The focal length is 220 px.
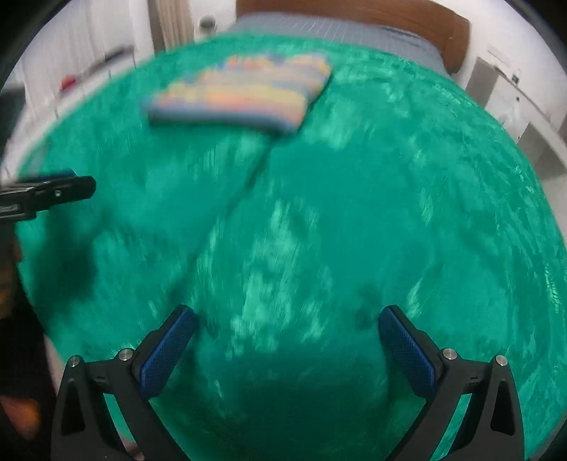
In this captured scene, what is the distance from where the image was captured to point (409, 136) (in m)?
0.199

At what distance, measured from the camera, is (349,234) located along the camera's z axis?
0.423ft

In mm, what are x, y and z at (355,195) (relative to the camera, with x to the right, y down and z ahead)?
(49, -34, 146)

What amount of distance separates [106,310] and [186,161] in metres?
0.130

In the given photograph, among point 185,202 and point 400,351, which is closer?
point 400,351

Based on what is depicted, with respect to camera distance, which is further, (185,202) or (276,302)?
(185,202)

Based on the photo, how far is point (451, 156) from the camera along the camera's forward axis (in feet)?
0.622

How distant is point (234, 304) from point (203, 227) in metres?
0.053

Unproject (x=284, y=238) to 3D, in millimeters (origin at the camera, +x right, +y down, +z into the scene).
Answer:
(-1, -3, 126)

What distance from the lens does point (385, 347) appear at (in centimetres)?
9.4

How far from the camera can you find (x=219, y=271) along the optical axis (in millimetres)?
114

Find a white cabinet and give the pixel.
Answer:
(90, 90)

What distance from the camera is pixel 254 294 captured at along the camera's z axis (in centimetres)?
10.8

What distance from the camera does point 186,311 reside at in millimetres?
93

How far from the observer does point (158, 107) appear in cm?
18.0

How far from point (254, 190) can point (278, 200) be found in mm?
18

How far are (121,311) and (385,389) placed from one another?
6.01 inches

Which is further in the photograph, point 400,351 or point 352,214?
point 352,214
